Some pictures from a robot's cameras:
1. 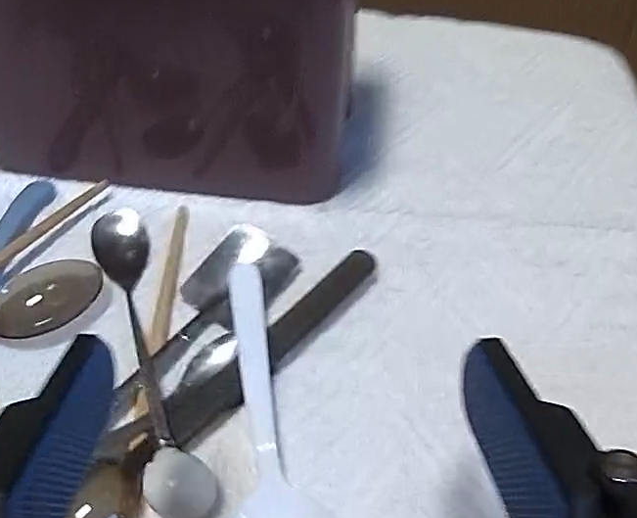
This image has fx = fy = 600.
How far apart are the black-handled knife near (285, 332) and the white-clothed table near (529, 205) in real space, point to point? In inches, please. 5 inches.
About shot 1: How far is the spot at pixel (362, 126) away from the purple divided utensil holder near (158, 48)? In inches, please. 5 inches.
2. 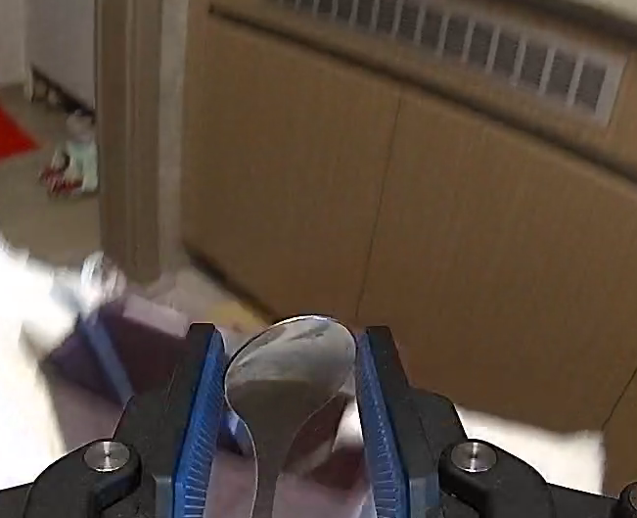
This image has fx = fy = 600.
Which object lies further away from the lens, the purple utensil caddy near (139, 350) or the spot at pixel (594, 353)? The spot at pixel (594, 353).
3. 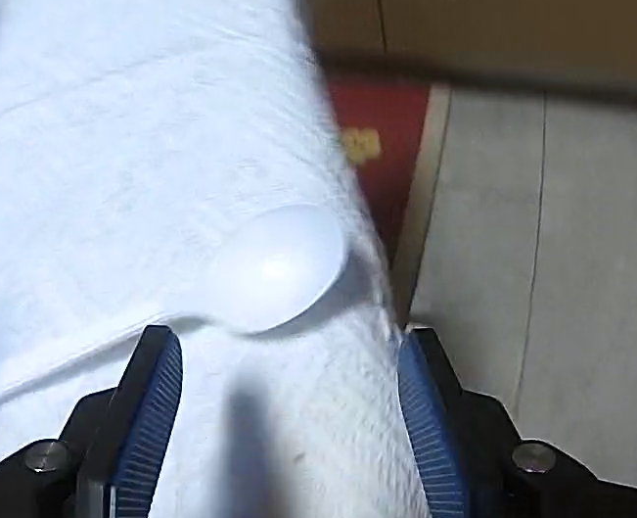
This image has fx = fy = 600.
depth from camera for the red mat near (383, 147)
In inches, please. 34 inches.
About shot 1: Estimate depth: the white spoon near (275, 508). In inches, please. 7 inches.
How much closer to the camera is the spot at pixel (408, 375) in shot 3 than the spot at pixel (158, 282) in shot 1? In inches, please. 5 inches.
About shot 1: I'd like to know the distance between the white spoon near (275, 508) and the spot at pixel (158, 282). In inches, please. 4 inches.
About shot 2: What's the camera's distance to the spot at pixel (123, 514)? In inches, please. 3 inches.
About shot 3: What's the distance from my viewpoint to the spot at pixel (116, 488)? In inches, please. 3 inches.
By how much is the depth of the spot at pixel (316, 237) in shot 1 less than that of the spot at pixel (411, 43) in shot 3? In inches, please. 21 inches.
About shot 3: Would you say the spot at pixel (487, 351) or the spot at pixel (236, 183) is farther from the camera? The spot at pixel (487, 351).
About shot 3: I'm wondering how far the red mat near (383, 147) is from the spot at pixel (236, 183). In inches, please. 27 inches.
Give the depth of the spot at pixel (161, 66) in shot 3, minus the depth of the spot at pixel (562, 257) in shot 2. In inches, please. -19 inches.
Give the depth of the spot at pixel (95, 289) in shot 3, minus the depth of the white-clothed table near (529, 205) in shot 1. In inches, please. -3 inches.
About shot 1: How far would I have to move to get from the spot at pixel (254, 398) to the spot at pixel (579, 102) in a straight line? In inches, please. 9 inches.
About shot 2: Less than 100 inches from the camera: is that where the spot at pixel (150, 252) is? Yes.
